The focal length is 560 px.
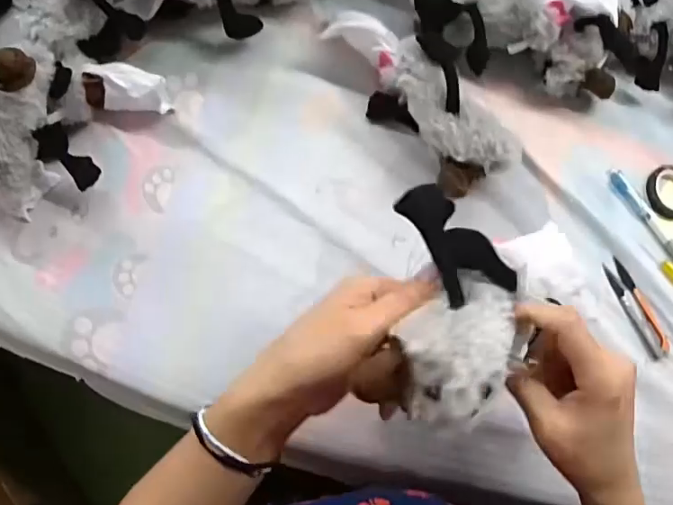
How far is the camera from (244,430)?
31.4 cm

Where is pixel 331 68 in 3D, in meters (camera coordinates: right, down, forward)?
(-0.008, -0.174, 0.506)

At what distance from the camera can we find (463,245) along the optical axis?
30.0 cm

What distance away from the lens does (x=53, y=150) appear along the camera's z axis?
48.2 cm

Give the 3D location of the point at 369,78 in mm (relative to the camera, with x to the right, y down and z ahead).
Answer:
(29, -164, 504)

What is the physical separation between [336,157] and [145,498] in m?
0.32

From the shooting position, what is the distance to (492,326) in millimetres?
286

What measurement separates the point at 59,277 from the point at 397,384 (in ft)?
1.10

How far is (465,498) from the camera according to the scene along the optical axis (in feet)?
1.35

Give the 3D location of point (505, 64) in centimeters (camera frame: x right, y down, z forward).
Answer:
(16.3, -18.5, 50.2)

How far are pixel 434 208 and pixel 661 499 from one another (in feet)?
1.16

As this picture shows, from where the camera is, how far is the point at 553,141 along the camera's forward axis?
498 mm

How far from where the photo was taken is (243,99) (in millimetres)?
499

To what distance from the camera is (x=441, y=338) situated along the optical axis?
0.27 meters

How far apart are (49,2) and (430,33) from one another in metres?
0.35

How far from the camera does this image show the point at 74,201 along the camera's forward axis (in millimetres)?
472
